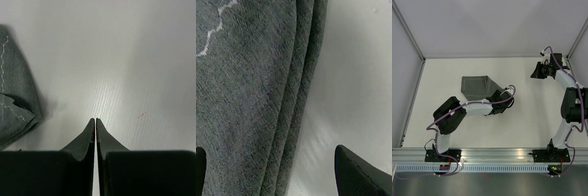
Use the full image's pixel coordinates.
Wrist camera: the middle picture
Give me the range from the camera to the spot at pixel (365, 140).
Answer: Approximately 15.9 cm
What distance is the spot at pixel (285, 163) from the camera at?
Answer: Approximately 16.5 cm
Camera distance of the spot at pixel (331, 182)?
Answer: Approximately 16.7 cm
Is the separation between the spot at pixel (255, 161) and the camera under 30 cm?
Answer: Yep
Depth reading at the spot at pixel (367, 24)?
Answer: Approximately 15.3 cm
Please tell me the depth of the spot at pixel (289, 190) as seen from the camera.
Answer: Approximately 17.5 cm
Let me know the depth of the spot at pixel (229, 174).
Answer: Approximately 16.4 cm
